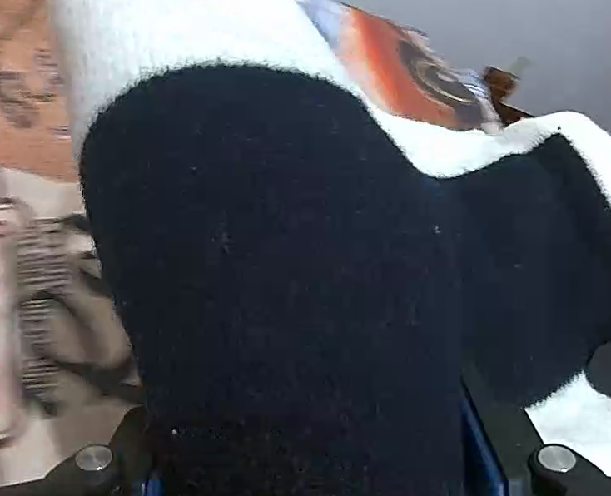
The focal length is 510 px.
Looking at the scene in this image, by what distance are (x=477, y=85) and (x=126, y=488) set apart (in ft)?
2.626

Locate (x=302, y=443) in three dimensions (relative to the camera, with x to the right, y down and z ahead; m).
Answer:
(-0.001, 0.030, 0.075)

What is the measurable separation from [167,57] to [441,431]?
10.0 centimetres

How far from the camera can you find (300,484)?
0.239ft

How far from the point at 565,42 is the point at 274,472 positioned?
198.8 cm

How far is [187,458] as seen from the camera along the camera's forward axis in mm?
78

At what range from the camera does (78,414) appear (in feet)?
0.854

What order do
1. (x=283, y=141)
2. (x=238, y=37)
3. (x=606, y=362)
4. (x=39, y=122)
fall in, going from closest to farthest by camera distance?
(x=283, y=141)
(x=238, y=37)
(x=606, y=362)
(x=39, y=122)

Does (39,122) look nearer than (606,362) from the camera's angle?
No

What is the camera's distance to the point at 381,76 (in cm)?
63.0

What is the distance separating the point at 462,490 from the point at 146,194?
0.272 feet

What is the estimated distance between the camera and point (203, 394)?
3.17 inches

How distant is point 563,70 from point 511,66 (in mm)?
245

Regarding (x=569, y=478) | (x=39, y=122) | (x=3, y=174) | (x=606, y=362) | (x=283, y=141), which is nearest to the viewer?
(x=569, y=478)

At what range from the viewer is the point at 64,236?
34.9 cm

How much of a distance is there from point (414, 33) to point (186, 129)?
2.542 ft

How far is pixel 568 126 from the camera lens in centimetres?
20.3

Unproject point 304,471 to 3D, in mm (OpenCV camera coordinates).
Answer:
(0, 34, 74)

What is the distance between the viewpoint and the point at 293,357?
0.081m

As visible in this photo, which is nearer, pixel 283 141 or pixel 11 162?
pixel 283 141

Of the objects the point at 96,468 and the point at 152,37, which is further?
the point at 152,37

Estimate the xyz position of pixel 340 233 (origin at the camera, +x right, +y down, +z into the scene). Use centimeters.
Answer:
(0.6, -0.3, 9.4)

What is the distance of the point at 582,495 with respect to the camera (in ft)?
0.229
